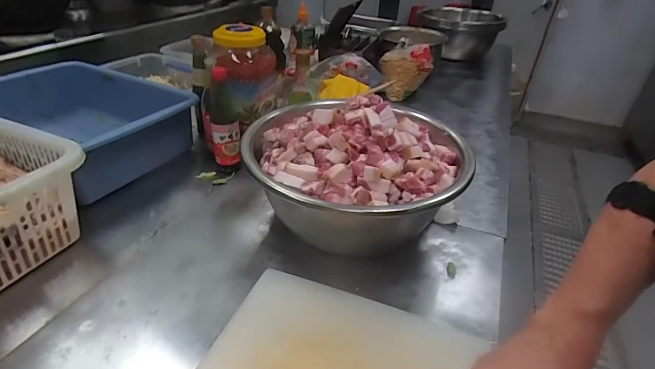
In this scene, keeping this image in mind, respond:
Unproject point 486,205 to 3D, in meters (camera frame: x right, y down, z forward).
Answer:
(0.356, 0.046, 0.856)

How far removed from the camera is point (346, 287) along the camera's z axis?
62.3 centimetres

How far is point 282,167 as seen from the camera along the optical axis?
0.627 meters

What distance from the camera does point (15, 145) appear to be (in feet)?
2.247

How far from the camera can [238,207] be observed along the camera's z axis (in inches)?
31.79

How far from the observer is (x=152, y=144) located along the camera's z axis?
2.886 ft

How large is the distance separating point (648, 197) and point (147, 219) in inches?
30.02

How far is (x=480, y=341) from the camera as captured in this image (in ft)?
1.815

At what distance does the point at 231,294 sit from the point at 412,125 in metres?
0.447

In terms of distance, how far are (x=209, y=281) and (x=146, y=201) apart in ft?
0.946

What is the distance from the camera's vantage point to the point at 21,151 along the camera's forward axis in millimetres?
683

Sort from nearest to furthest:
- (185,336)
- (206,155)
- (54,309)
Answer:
1. (185,336)
2. (54,309)
3. (206,155)

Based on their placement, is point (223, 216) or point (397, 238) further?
point (223, 216)

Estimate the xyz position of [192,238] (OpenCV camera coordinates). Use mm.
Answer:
(-253, 101, 719)

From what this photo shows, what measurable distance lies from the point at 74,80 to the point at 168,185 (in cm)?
44.7

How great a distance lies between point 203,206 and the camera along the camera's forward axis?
806 mm

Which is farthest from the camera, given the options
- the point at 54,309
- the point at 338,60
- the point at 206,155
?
the point at 338,60

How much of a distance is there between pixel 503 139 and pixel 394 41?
2.044 ft

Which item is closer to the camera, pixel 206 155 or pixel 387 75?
pixel 206 155

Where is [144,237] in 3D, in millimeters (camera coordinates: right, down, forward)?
(-340, 99, 710)

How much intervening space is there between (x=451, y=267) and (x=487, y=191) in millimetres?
297

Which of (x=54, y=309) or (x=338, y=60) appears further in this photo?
(x=338, y=60)

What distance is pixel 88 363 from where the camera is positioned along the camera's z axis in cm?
51.1
